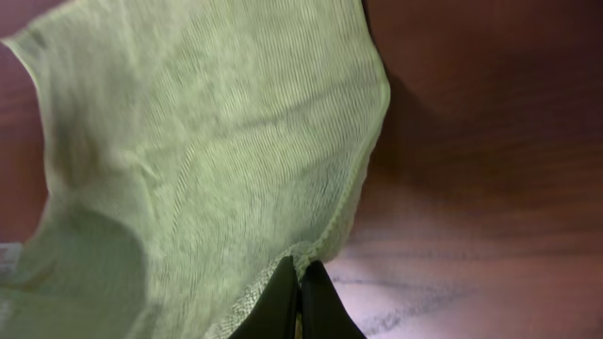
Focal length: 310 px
Q: How far do you reckon the surface at [108, 281] is from the surface at [402, 51]?
A: 0.267 m
Q: camera distance: the surface at [108, 281] less than the surface at [262, 52]?
A: no
Q: Using depth, how far is the surface at [262, 52] from the surface at [438, 234]?
A: 0.138 m
Q: How far from the camera would you say the surface at [533, 270] is?
A: 0.129 m
Q: What distance is the surface at [402, 51] from the camera at?
A: 0.153 m
Q: Looking at this photo, what's the depth of the surface at [438, 234]?
A: 0.145 m
Q: What distance separates the surface at [319, 170] from the camera?
A: 0.168 m
Q: What is the depth value of the surface at [543, 127]?
A: 0.129 m
